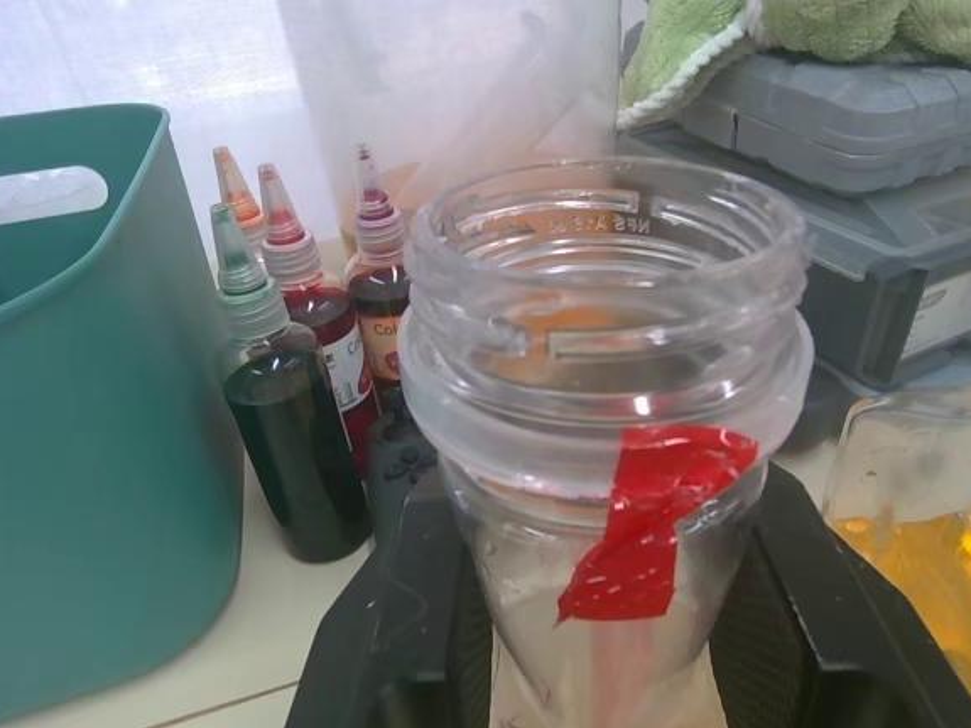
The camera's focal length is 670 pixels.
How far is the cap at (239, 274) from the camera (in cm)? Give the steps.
Physical size ≈ 4.6 cm
Opposite edges: (212, 207), (265, 335)
Apparent size = √((265 - 212)² + (335 - 207)²) = 139 px
Depth = focal length · physical size / apparent size = 670 · 4.6 / 139 = 22.2 cm
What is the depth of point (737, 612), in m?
0.071
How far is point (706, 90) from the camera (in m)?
0.333
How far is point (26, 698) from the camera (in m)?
0.218
